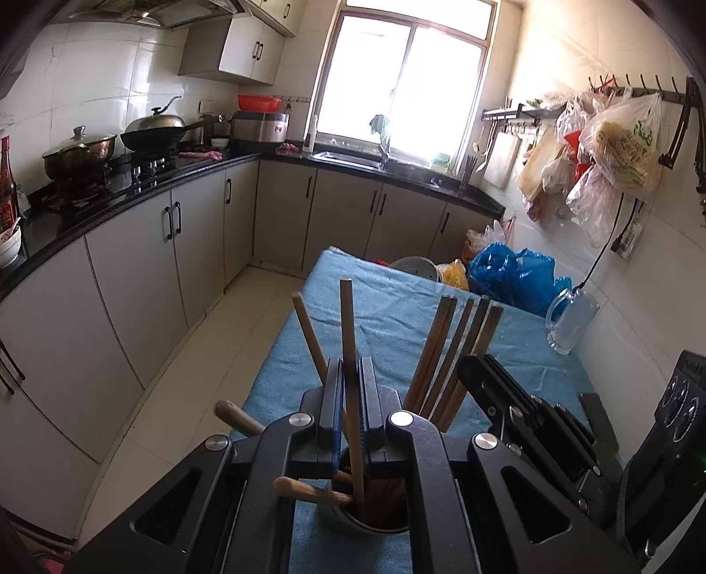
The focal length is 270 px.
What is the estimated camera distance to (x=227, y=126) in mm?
1445

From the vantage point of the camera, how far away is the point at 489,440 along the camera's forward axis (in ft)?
0.207

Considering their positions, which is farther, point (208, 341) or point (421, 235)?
point (421, 235)

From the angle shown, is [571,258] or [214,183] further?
[214,183]

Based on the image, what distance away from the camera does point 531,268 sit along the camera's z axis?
2.368 ft

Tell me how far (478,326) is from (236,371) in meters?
1.132

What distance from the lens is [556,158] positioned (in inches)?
28.74

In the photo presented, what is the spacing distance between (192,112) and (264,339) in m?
1.467

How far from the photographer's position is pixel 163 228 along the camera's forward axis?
0.766 metres

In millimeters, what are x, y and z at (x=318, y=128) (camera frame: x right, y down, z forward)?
(-250, -1286, 1798)

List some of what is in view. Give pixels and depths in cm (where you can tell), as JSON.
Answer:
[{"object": "bench", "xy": [397, 318], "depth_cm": 47.9}, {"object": "round holder", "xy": [366, 521]}, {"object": "rounded light wooden handle", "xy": [236, 415]}, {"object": "single wooden chopstick", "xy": [349, 336], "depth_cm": 11.9}]

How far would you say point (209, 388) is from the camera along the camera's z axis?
0.967 meters

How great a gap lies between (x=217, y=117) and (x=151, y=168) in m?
0.315

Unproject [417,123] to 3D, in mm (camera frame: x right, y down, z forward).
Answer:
(488, -1261, 1661)

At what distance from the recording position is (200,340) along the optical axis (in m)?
1.158

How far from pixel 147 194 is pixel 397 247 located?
130.2 centimetres

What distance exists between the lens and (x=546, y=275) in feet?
2.256

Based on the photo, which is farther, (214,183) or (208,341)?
(208,341)
